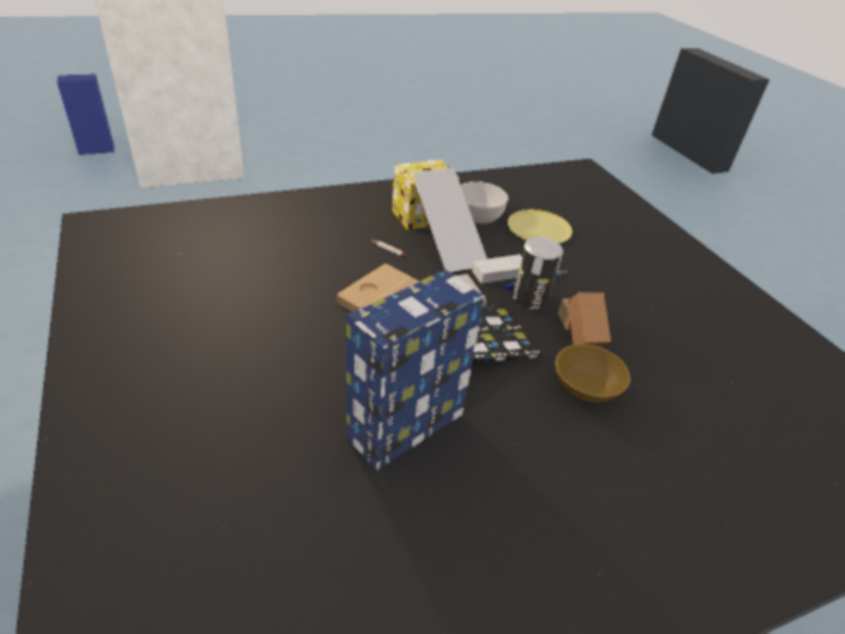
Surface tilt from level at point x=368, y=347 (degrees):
89
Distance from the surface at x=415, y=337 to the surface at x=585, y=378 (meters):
0.39
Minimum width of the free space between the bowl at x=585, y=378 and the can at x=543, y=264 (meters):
0.14
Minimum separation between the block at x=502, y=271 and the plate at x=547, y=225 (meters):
0.09
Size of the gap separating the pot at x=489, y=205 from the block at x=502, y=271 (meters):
0.15
